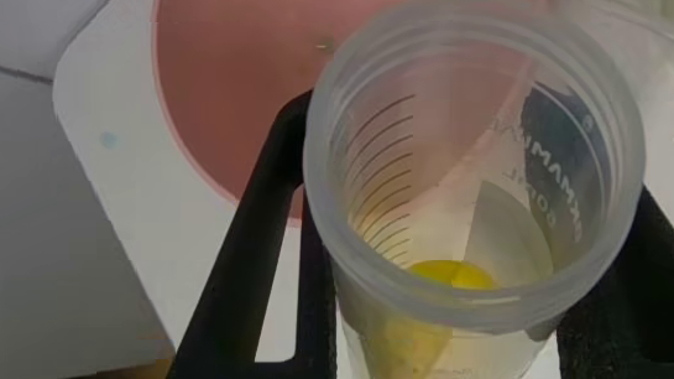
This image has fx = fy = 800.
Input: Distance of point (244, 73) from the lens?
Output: 32.7cm.
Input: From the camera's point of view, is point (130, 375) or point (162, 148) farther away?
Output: Point (130, 375).
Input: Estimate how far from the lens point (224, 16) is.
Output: 32.2cm.
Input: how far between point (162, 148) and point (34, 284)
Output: 31.3cm.
